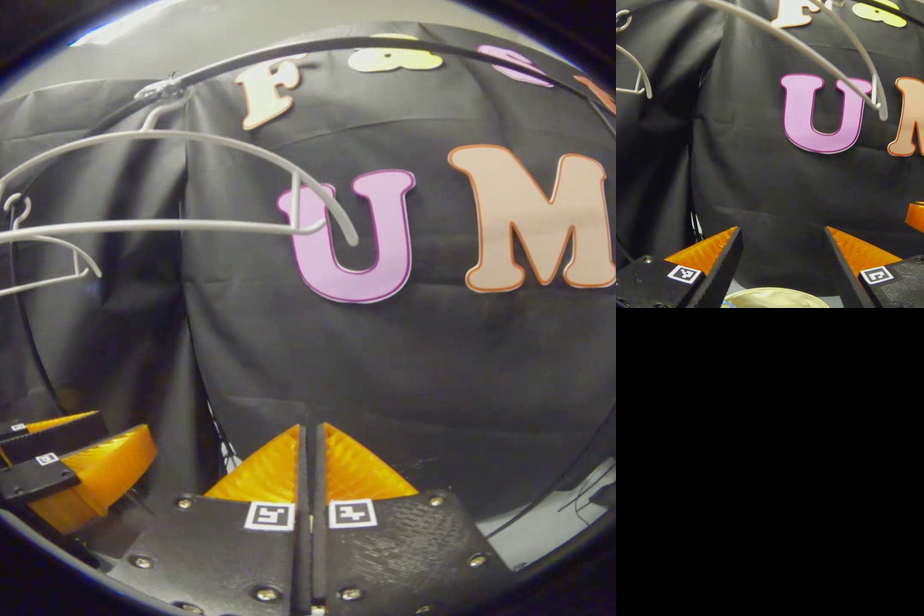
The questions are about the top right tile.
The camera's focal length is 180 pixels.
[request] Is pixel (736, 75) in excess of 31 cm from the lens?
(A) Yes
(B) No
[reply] (A) Yes
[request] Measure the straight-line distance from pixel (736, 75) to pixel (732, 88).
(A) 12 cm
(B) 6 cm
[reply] (B) 6 cm
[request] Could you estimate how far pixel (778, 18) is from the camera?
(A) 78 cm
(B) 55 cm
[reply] (B) 55 cm
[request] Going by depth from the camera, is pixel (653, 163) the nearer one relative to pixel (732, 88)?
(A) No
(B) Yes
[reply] (B) Yes
